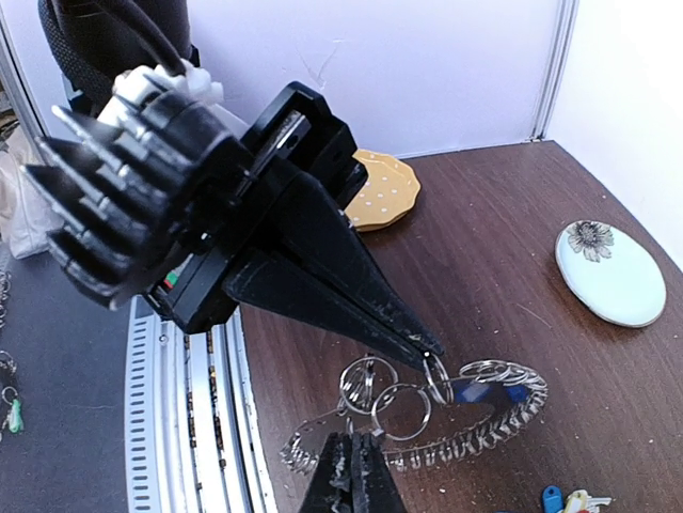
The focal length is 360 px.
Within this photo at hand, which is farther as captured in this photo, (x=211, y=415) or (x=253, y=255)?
(x=211, y=415)

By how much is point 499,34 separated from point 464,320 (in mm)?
547

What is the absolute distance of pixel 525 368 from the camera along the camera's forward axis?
0.36 m

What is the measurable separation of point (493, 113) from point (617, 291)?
18.26 inches

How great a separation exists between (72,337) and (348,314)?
18.84 inches

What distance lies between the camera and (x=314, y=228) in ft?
0.38

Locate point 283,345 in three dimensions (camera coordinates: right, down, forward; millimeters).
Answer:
(-71, 104, 398)

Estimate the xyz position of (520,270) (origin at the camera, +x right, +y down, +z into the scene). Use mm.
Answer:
(238, 23, 459)

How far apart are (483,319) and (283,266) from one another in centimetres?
36.0

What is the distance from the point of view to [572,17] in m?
0.53

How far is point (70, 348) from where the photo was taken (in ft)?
1.25

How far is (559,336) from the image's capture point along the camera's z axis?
15.31 inches

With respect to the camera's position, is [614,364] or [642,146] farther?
[642,146]

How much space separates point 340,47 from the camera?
1.750 ft

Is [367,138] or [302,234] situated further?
[367,138]

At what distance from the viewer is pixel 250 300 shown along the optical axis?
0.12 metres

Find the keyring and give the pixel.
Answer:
(496,374)

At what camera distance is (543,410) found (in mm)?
329
